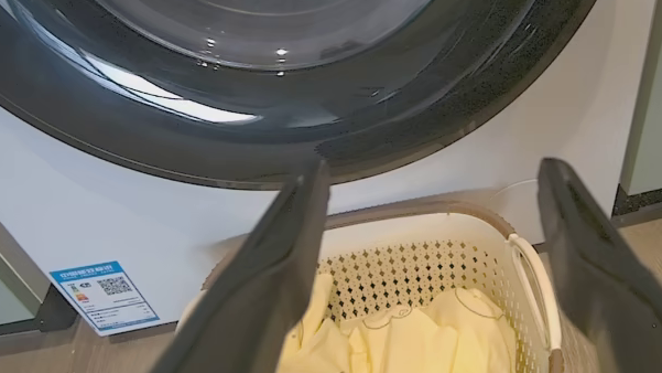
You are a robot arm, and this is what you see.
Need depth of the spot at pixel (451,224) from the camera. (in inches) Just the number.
21.1
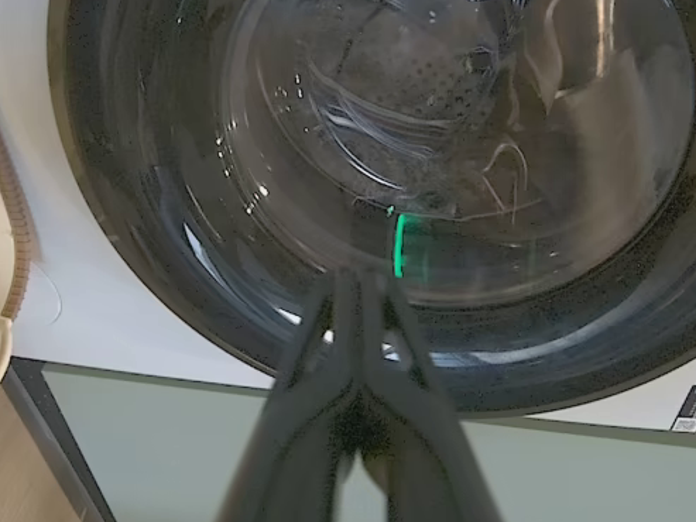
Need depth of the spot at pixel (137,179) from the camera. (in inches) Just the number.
18.3
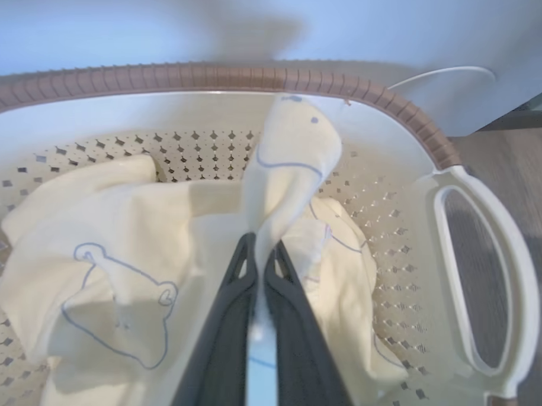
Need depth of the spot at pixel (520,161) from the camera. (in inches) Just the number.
14.6
